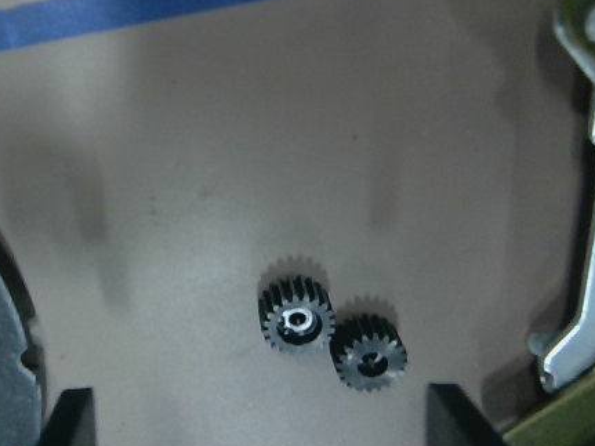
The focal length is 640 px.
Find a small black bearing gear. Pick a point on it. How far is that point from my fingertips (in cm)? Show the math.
Where the fingertips would meet: at (257, 408), depth: about 16.0 cm
Small black bearing gear: at (297, 321), depth: about 19.0 cm
Ahead = object depth - fingertip depth = 19.0 - 16.0 = 3.0 cm
Right of the fingertips: about 1.4 cm
Down from the fingertips: about -1.5 cm
Total distance = sqrt(ahead^2 + right^2 + down^2) = sqrt(3.0^2 + 1.4^2 + (-1.5)^2) = 3.6 cm
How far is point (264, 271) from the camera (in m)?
0.188
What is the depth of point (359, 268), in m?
0.189
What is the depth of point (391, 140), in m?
0.173
